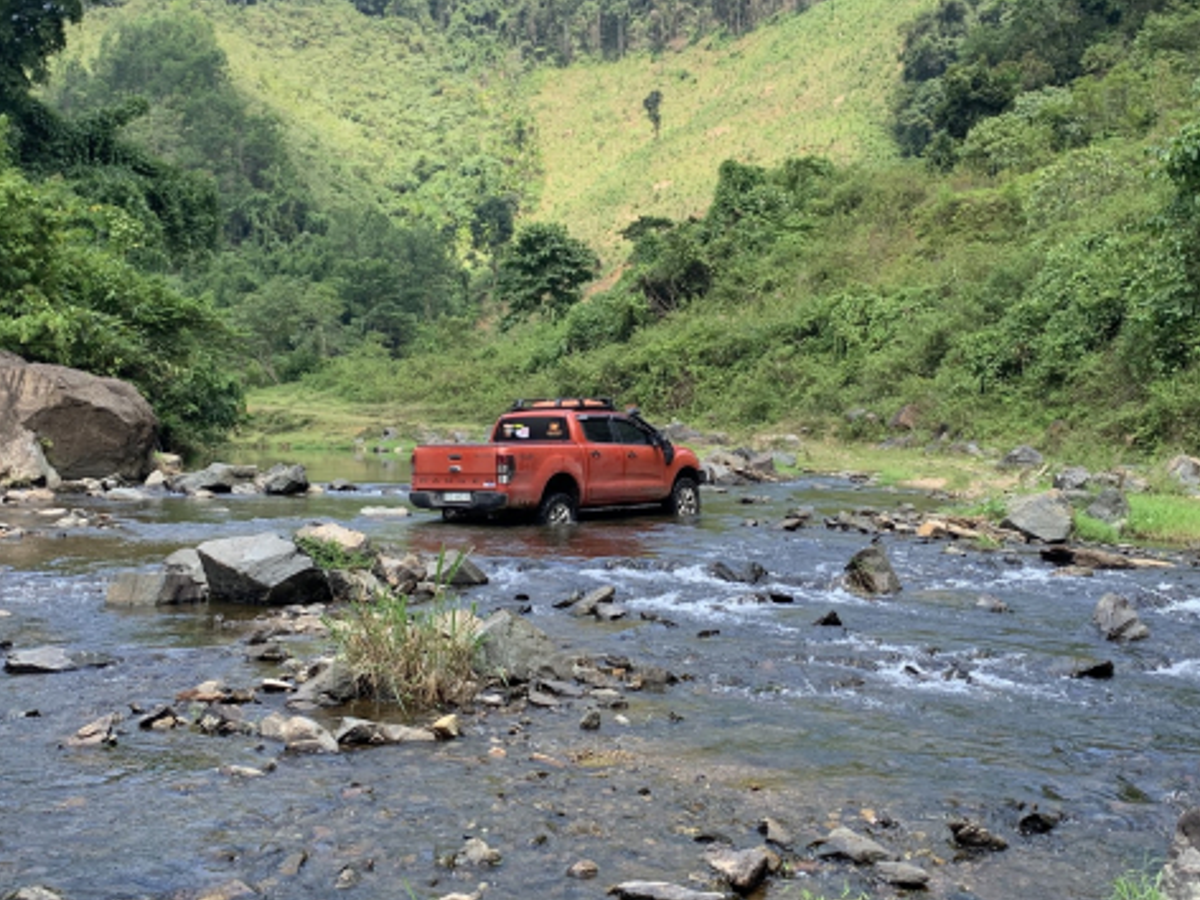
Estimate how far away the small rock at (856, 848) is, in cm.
512.9
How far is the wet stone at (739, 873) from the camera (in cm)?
484.6
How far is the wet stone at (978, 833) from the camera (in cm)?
523.4
